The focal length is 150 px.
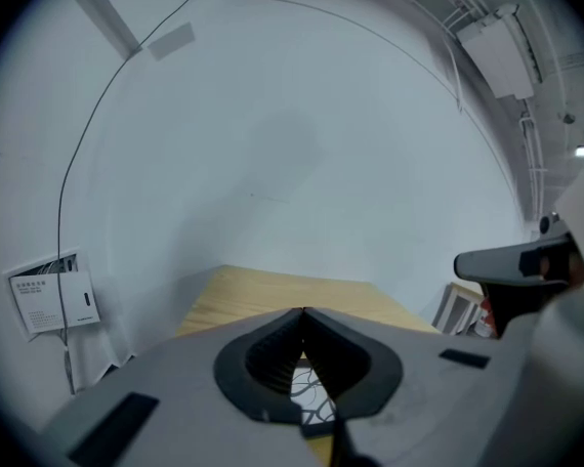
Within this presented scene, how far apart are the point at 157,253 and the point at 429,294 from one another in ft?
4.53

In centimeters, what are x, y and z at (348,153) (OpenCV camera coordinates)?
(20.6, -29.4, 50.2)

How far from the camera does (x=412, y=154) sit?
55.0 cm

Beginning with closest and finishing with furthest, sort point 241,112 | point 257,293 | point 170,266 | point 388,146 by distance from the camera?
point 257,293 → point 241,112 → point 170,266 → point 388,146

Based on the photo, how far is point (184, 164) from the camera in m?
0.42

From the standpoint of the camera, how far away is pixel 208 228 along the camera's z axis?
1.529ft

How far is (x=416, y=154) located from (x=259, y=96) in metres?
0.72

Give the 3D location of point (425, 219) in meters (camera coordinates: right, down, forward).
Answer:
(0.666, -0.066, 0.619)

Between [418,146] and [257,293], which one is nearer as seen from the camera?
[257,293]

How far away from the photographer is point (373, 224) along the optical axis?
22.24 inches

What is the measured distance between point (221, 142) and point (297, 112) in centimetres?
27.7

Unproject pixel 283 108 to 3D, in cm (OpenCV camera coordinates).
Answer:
(-3.4, -42.9, 44.0)

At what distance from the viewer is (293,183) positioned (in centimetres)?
48.9

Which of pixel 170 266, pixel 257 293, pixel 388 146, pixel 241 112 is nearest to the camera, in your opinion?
pixel 257 293

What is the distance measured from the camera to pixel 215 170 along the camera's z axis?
0.44m

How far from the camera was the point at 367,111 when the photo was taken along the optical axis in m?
0.48

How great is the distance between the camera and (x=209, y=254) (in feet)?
1.57

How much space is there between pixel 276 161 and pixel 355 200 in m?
0.31

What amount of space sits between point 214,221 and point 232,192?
11.0 cm

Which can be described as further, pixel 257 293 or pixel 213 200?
pixel 213 200

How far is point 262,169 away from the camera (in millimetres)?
466

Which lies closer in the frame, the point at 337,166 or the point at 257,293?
the point at 257,293

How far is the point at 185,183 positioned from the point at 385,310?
0.73 metres
